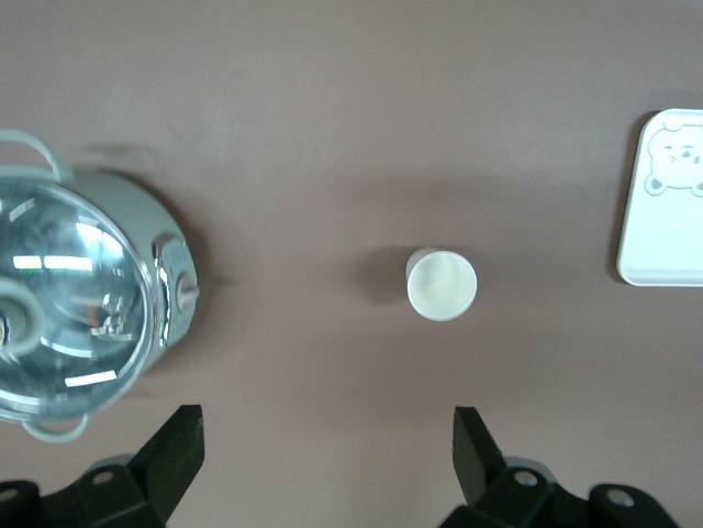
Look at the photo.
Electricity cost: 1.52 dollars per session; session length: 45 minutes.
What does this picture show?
It is a view from above of a few kitchen-style items spread out on a plain greyish-brown surface, with a robot gripper at the bottom edge.
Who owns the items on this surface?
The photo can't tell.
What's the distance from my viewpoint to the grey-green pot @ (x=165, y=275) (mm)?
approximately 418 mm
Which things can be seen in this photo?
A pale green pot with a clear lid, a small white cup, a white tray-like item with an animal drawing, and two black gripper fingers.
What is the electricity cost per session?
1.52 dollars
